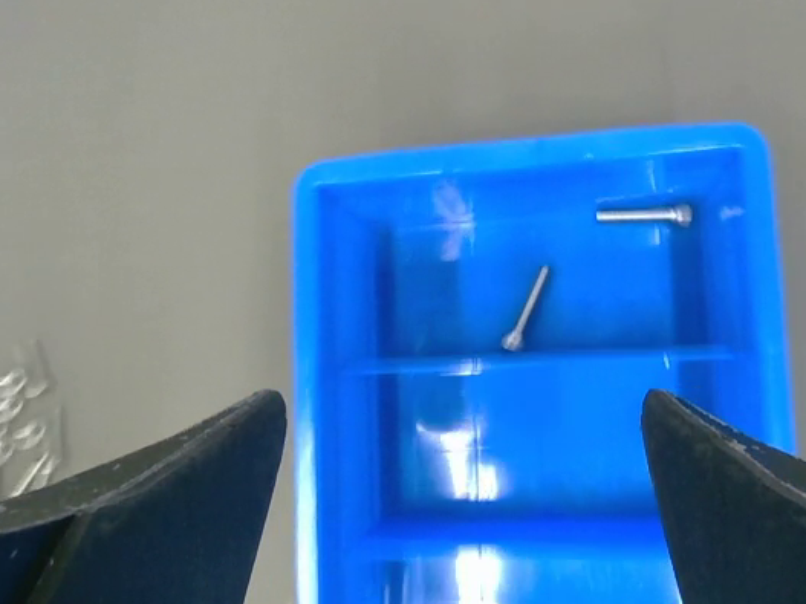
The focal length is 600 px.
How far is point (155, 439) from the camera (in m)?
0.354
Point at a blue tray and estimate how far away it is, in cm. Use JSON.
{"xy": [488, 543], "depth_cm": 27.5}
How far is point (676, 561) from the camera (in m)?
0.124
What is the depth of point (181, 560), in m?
0.095
